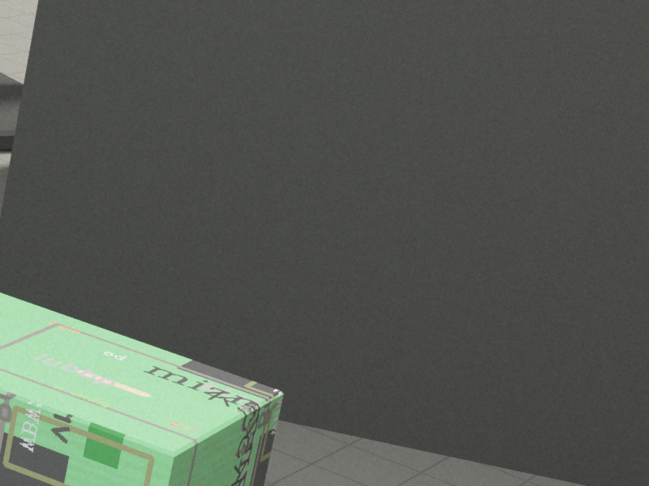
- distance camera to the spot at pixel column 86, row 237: 30.2 in
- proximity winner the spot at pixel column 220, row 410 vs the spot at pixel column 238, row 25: The spot at pixel column 220, row 410
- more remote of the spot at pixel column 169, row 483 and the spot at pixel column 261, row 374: The spot at pixel column 261, row 374
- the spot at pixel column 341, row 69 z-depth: 29.4 in
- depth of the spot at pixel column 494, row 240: 29.9 in
